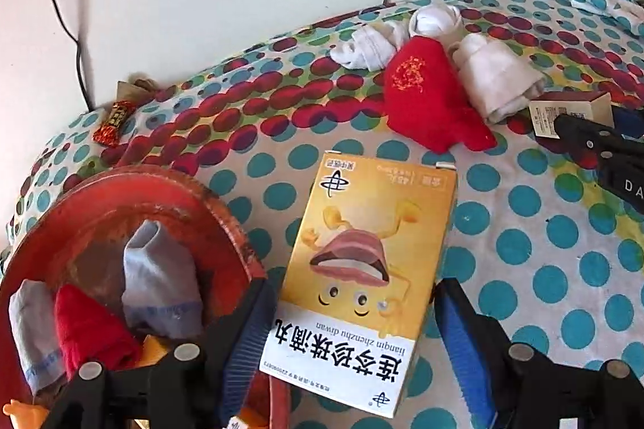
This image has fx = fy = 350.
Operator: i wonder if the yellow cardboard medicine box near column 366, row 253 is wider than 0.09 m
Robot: No.
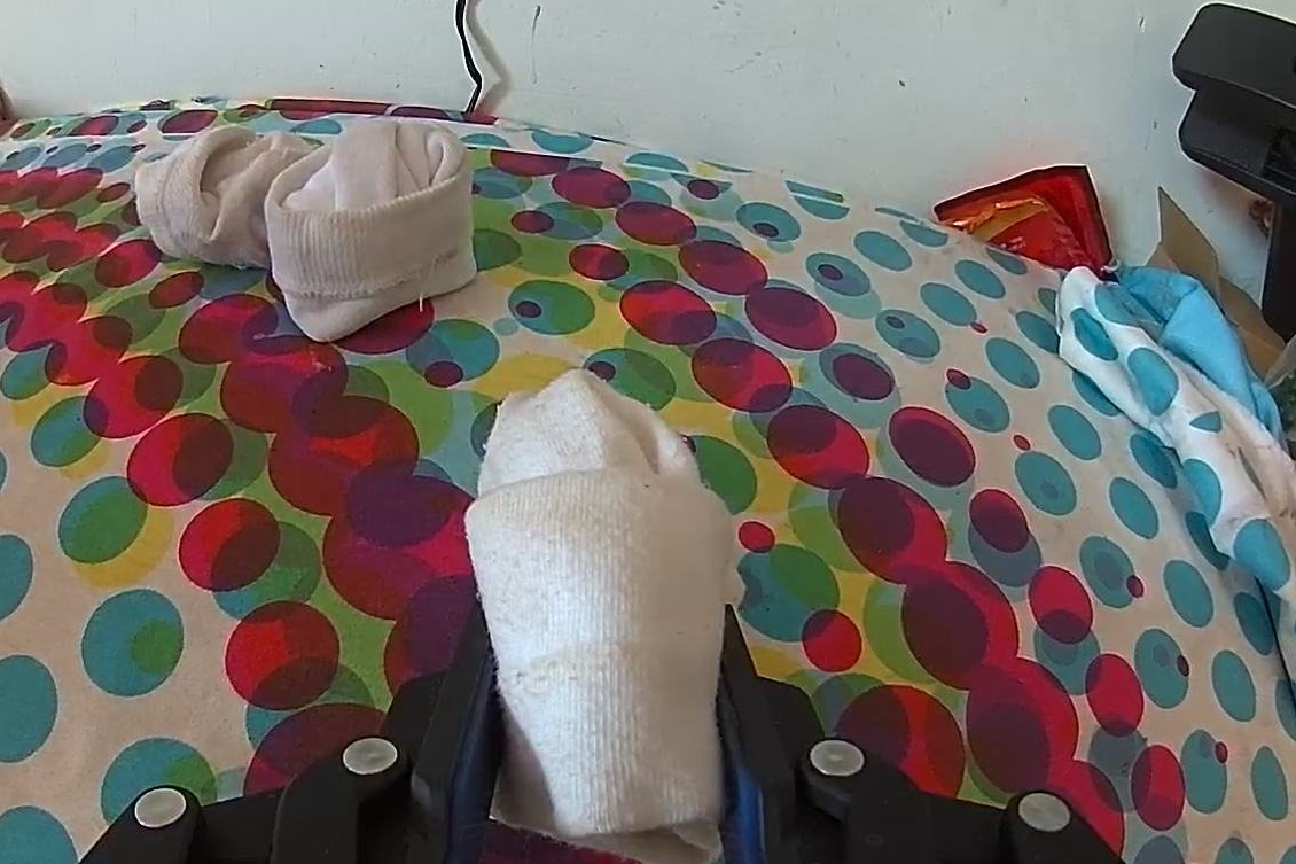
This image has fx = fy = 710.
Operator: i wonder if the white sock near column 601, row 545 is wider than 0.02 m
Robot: Yes.
